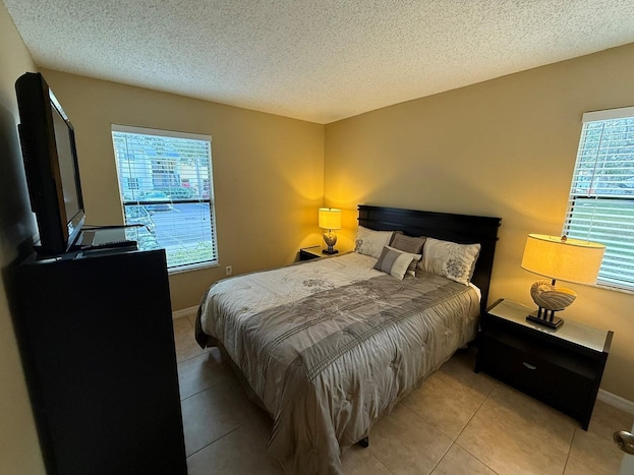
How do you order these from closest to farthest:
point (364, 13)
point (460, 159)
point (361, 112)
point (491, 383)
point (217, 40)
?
point (364, 13), point (217, 40), point (491, 383), point (460, 159), point (361, 112)

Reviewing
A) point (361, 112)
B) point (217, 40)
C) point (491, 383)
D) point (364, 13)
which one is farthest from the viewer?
point (361, 112)

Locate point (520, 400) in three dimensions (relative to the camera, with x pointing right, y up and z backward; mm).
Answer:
(1508, -1208, -1939)

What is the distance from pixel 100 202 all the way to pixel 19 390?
195 centimetres

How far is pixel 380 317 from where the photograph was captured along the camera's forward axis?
1.73 metres

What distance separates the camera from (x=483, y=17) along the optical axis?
147cm

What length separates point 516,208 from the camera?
2.25 metres

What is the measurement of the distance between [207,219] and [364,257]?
76.8 inches

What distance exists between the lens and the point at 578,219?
1.96m

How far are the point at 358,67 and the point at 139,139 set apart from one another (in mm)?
2196

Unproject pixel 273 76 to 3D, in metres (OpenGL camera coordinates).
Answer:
(-0.39, 1.42, -2.26)

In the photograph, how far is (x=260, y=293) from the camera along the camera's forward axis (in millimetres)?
2027

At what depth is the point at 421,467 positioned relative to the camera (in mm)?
1462

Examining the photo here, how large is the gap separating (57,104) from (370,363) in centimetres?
199

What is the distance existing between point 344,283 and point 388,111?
7.14 feet

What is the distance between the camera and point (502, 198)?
2.33 metres

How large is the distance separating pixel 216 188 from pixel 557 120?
3.26m

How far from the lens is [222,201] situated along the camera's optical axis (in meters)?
3.16

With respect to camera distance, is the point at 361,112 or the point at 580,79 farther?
the point at 361,112

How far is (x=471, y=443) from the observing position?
160 centimetres

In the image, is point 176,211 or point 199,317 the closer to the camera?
point 199,317

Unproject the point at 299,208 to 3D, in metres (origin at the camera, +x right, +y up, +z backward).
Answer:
(-0.27, 0.45, -3.94)

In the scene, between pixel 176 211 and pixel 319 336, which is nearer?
pixel 319 336
